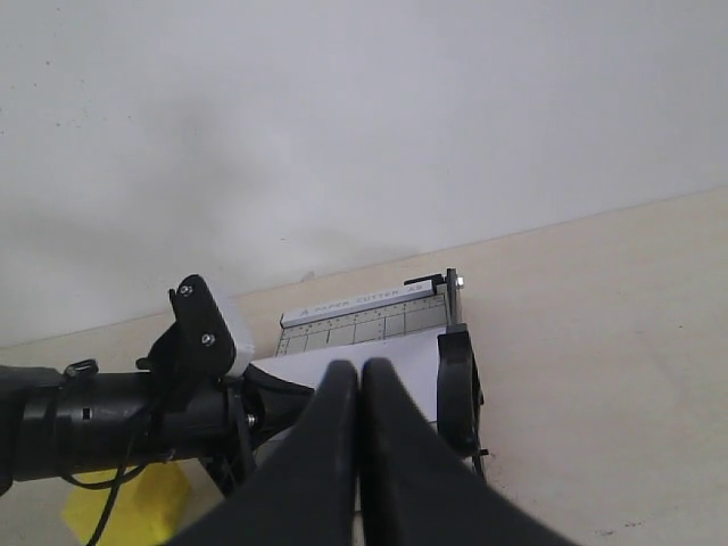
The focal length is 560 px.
In this photo, of point (217, 43) and point (214, 385), the more distant one is point (217, 43).
The distance from point (214, 385) to point (578, 112) is 19.1 inches.
The distance from the camera to point (578, 112) is 24.2 inches.
distance from point (388, 54) to point (217, 43) is roughly 7.3 inches
The segment joining point (463, 342) and point (680, 315) has a length of 10.2 inches.
The distance between the lens and point (680, 315) is 19.1 inches.
Of the two, point (463, 342) and point (81, 65), the one nearest the camera is point (463, 342).
